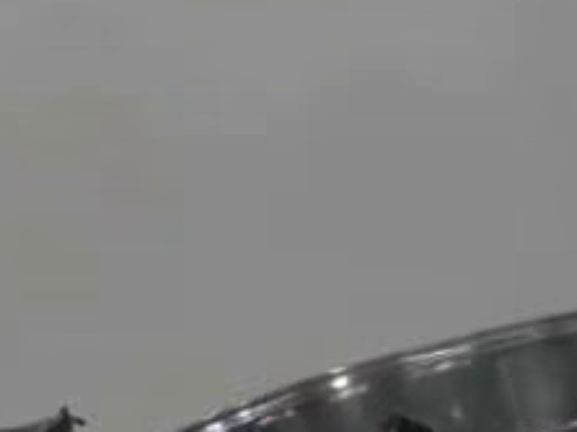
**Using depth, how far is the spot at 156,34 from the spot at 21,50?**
They're about 116 mm apart.

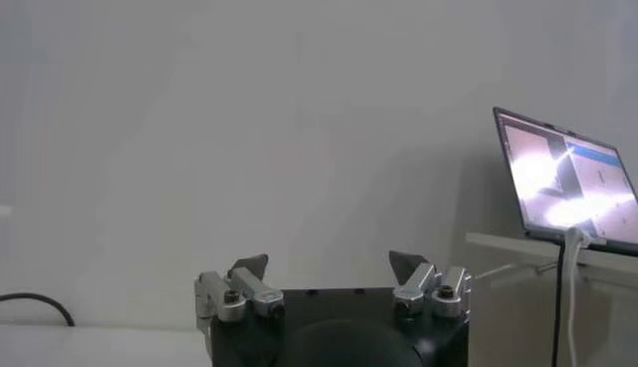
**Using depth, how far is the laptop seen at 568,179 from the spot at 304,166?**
They're about 514 mm apart.

